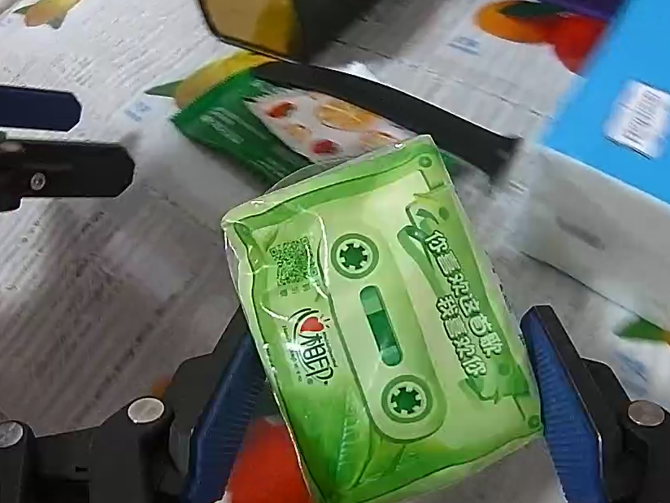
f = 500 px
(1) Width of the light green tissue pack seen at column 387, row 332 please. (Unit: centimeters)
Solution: About 5.2 centimeters
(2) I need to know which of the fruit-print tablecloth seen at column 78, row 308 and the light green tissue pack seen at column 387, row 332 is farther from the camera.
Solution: The fruit-print tablecloth
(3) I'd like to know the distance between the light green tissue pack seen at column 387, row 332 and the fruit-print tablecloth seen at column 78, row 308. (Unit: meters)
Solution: About 0.146 meters
